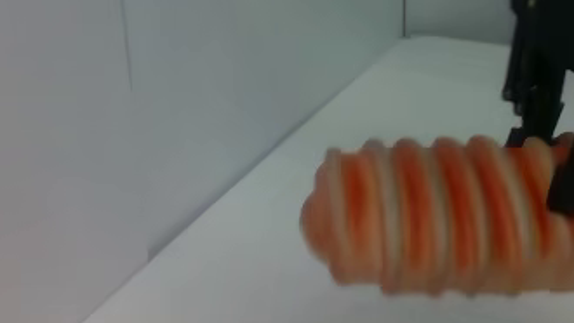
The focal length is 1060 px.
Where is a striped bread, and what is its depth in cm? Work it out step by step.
Pixel: (491, 214)
Endpoints: (488, 137), (492, 294)
Size in the image = sqrt((492 - 488)^2 + (294 - 137)^2) = 157 px
Physical size ≈ 6.4 cm
Distance = focal length * physical size / size in the image = 1060 * 6.4 / 157 = 43.2 cm
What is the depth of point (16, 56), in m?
0.517
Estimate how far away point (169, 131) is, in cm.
64.6
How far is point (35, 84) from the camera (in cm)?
53.1
